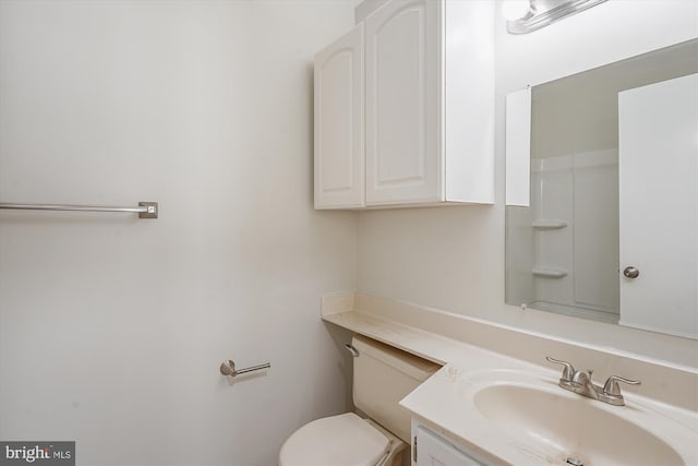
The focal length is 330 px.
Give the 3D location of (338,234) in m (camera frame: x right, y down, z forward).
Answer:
(-0.06, 0.01, 1.77)

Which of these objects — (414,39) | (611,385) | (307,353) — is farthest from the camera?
(307,353)

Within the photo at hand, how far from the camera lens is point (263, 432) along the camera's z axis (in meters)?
1.52

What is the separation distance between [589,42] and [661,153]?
40 cm

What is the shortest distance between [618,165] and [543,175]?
0.66 feet

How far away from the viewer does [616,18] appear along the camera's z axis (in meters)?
0.94

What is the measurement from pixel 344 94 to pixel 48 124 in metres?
1.05

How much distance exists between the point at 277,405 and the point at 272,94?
146 centimetres

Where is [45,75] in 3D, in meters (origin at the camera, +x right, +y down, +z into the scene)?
(-1.00, -0.52, 1.08)

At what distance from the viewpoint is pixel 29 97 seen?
106 cm

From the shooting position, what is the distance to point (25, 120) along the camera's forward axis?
106 centimetres

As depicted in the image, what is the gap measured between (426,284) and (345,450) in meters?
0.73

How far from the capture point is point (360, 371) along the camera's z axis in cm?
150

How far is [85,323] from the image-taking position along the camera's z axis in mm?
1149

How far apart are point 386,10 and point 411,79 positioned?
30 cm

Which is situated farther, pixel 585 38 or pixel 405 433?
pixel 405 433

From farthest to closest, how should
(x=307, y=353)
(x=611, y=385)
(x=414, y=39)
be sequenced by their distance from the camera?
(x=307, y=353) > (x=414, y=39) > (x=611, y=385)

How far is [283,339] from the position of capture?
158cm

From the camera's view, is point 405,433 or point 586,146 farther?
point 405,433

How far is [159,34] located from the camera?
1.26 m

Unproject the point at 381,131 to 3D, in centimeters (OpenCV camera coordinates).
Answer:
(12, -38, 124)

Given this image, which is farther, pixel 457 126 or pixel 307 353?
pixel 307 353

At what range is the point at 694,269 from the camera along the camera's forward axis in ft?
2.71
